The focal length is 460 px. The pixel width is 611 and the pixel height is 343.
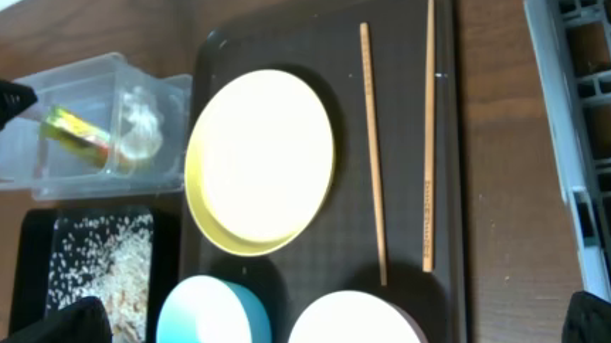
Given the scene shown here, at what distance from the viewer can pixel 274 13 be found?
49.4 cm

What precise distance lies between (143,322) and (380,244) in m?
0.305

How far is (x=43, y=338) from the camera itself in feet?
0.254

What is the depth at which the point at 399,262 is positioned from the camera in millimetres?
380

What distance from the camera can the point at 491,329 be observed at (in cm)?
33.6

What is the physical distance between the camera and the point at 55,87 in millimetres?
587

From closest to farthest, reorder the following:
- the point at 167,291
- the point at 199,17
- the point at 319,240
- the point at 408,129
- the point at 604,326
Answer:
1. the point at 604,326
2. the point at 408,129
3. the point at 319,240
4. the point at 167,291
5. the point at 199,17

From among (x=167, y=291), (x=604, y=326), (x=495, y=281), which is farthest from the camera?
(x=167, y=291)

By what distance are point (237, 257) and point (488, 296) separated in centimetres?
24.7

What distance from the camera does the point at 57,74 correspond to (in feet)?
1.769

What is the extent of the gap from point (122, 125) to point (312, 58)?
20.0cm

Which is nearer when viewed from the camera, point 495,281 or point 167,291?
point 495,281

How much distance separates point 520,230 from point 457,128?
9.2 cm

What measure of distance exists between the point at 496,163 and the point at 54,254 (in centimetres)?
59.2

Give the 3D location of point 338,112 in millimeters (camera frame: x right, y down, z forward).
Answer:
(31, -56, 434)

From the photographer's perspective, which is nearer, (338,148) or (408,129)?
(408,129)

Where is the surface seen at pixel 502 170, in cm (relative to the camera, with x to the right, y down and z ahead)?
(15.3, -0.1, 34.8)

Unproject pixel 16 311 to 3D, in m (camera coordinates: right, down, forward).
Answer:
(-0.380, 0.184, 0.622)

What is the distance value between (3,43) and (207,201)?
611mm

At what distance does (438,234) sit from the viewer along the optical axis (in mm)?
365

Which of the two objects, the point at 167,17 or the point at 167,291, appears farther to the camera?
the point at 167,17

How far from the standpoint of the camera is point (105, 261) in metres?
0.589

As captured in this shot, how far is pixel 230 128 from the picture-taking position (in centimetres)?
49.7
